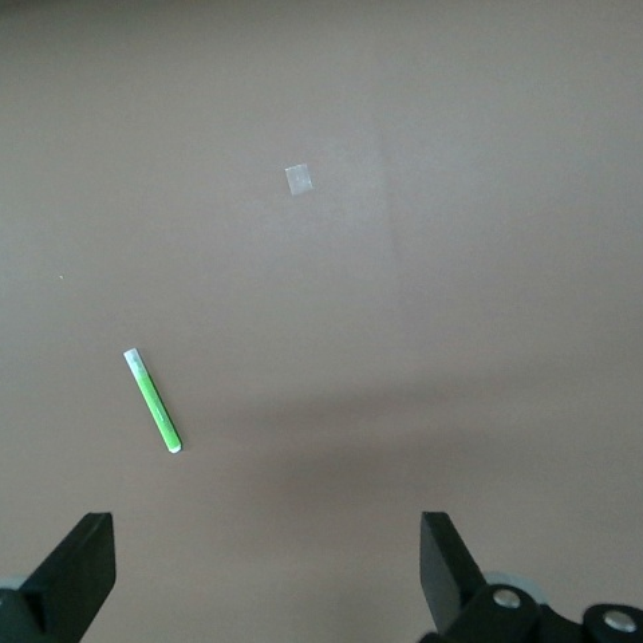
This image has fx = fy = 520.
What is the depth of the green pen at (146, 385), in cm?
61.2
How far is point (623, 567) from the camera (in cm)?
57.5
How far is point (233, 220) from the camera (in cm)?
58.1
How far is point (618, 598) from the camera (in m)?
0.579
